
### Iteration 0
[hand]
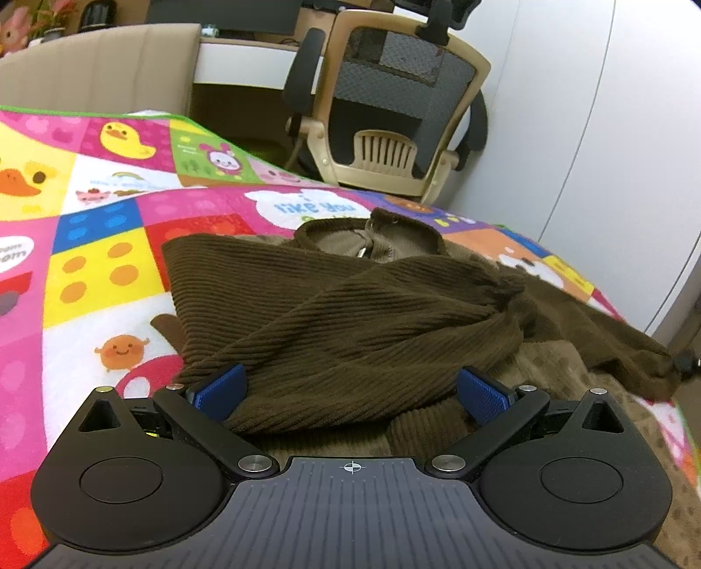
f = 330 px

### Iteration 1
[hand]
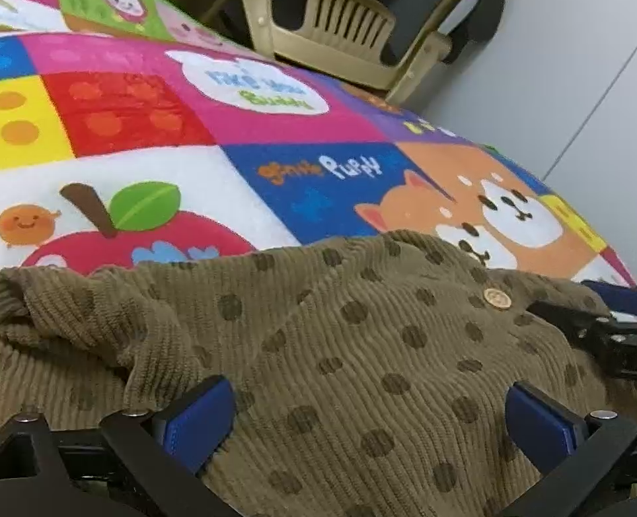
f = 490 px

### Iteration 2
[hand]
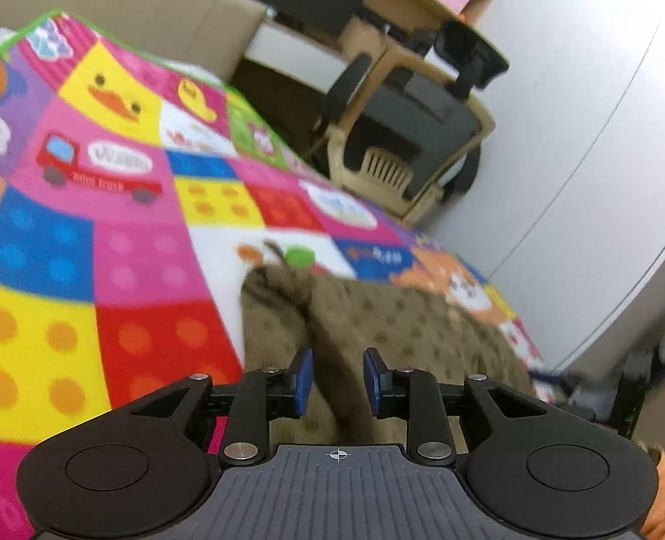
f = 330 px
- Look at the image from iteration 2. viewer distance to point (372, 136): 1012 millimetres
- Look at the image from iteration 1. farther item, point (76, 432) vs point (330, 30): point (330, 30)
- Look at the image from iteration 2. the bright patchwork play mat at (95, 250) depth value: 206 millimetres
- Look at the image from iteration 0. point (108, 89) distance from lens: 693 millimetres
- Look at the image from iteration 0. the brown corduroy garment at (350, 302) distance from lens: 171 millimetres
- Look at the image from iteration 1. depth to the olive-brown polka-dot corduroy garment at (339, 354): 151 millimetres
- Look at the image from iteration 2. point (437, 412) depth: 73 millimetres
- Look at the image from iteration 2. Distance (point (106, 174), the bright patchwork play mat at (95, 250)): 123 millimetres
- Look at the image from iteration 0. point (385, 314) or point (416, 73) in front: point (385, 314)
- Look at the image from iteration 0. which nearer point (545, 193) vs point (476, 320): point (476, 320)
